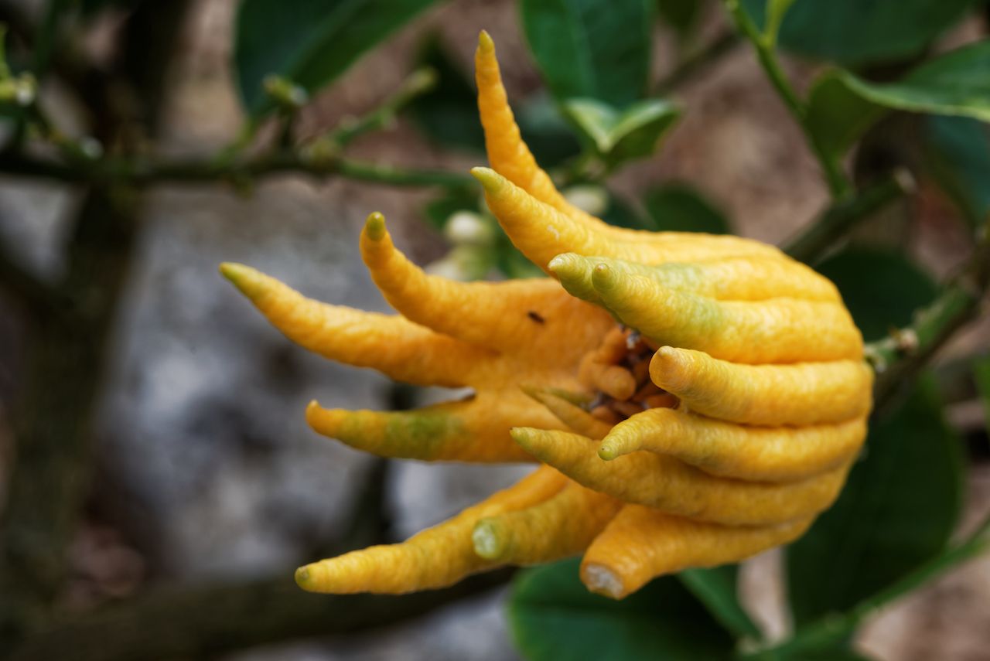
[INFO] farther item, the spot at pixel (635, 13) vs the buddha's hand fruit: spot at pixel (635, 13)
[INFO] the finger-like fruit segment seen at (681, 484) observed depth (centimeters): 32.3
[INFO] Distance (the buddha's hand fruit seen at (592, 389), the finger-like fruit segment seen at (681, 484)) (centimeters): 3.0
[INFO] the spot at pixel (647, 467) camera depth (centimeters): 31.7
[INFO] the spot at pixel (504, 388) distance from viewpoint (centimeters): 34.6
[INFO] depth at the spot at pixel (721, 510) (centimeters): 33.2
